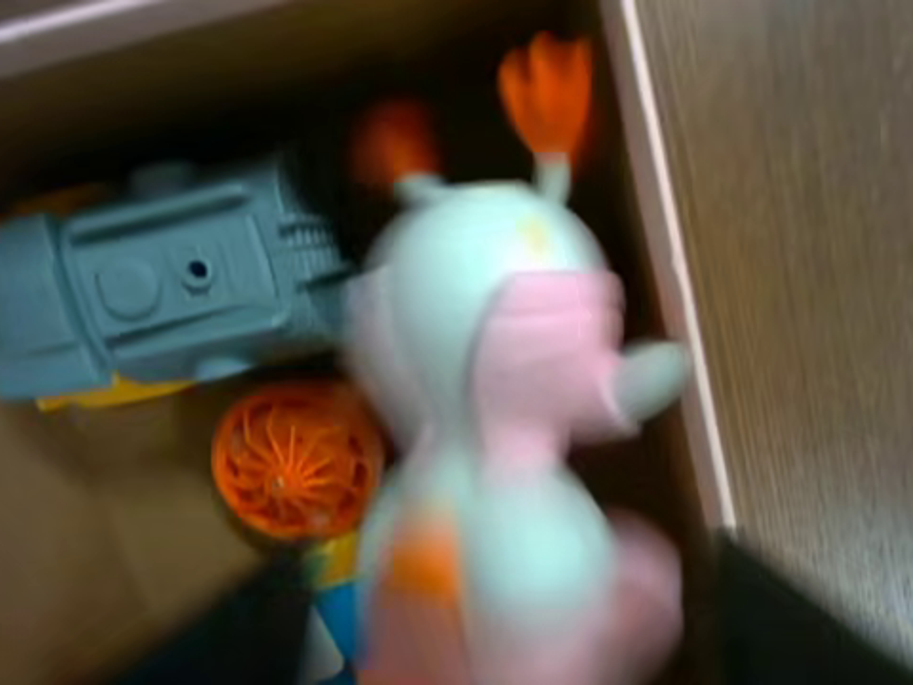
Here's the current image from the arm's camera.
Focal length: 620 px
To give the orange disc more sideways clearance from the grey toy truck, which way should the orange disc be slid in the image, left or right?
right
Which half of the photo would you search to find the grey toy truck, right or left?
left
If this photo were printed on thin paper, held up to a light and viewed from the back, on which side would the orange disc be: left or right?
right
